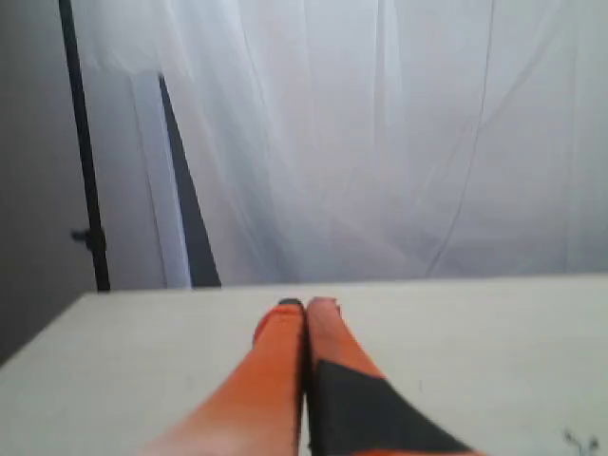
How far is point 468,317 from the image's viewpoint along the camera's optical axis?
623mm

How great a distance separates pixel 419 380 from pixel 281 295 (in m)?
0.28

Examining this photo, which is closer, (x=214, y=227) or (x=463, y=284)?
(x=463, y=284)

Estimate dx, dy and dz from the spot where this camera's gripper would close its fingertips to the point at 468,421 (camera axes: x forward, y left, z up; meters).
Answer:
(0.318, -0.152, -0.167)

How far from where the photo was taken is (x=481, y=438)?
41.3 centimetres

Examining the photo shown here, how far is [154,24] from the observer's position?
0.83 metres

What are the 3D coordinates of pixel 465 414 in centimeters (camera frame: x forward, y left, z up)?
(44.6, -15.4, -19.6)

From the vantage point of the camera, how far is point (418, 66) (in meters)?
0.77

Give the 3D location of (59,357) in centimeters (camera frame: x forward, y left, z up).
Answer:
(59.9, 30.8, -19.1)

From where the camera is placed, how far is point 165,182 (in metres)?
0.97

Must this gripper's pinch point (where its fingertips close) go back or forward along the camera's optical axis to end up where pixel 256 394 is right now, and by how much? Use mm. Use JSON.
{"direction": "back", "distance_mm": 45}

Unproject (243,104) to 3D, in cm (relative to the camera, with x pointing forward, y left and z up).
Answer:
(83.6, 10.5, 18.4)

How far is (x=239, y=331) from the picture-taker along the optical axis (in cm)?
63.1

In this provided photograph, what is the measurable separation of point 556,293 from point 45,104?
96.9 cm

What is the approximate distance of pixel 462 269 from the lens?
86.7 cm

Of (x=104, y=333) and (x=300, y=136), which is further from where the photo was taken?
(x=300, y=136)

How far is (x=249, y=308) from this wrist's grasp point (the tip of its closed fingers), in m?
0.59

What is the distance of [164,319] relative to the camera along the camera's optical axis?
0.68 meters

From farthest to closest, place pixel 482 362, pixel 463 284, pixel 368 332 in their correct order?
pixel 463 284
pixel 368 332
pixel 482 362

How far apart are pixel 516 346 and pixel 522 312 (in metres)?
0.09

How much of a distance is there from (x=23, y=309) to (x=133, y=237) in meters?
0.33

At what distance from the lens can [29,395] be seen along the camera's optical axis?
20.66 inches

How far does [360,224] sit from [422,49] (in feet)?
1.04

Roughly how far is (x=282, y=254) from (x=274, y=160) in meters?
0.19

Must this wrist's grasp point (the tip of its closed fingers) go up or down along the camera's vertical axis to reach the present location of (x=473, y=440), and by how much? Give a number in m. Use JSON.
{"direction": "down", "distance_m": 0.172}

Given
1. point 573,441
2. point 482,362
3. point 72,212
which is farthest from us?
point 72,212
